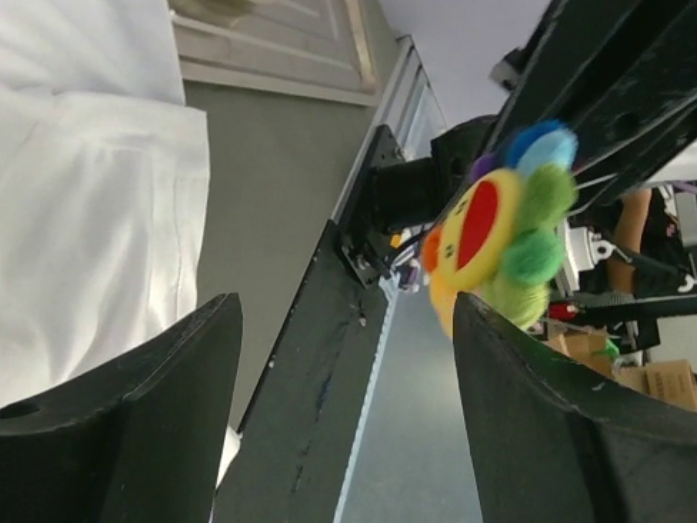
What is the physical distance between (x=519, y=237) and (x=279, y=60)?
13.59 inches

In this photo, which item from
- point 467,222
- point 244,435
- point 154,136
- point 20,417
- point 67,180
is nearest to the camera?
point 20,417

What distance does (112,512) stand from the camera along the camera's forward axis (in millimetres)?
72

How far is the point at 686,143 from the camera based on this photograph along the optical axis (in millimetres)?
197

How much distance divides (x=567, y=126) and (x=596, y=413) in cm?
13.5

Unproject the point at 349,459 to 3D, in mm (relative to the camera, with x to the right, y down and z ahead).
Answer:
(0, 152, 437)

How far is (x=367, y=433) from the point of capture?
1.541 feet

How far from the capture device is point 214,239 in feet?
1.121

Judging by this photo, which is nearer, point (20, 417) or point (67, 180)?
point (20, 417)

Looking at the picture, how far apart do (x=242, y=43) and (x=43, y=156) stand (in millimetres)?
202

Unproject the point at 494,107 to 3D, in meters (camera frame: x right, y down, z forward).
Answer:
(0.210, -0.221, 0.793)

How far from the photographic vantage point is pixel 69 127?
9.82 inches

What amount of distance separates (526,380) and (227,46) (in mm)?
356

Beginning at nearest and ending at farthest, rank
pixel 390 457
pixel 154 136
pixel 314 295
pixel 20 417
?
pixel 20 417
pixel 154 136
pixel 314 295
pixel 390 457

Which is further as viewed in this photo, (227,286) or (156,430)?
(227,286)

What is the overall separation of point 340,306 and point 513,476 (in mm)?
370

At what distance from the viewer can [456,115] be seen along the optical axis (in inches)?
32.12

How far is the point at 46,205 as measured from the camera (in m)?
0.241

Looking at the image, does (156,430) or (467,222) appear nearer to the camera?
(156,430)

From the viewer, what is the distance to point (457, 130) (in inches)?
18.45

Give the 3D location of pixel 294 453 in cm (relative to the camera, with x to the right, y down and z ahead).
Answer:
(-3.6, 12.8, 37.7)

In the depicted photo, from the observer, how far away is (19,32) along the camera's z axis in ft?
0.777

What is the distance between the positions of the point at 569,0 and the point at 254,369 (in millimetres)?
272
